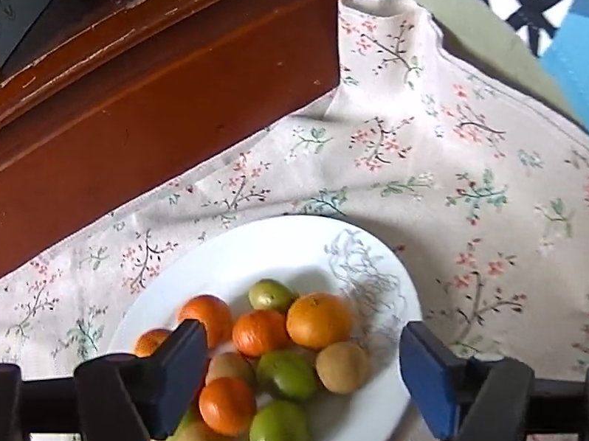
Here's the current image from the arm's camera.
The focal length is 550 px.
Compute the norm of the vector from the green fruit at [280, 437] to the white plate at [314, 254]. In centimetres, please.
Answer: 13.0 cm
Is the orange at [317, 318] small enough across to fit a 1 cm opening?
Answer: no
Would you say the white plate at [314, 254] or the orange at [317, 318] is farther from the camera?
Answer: the white plate
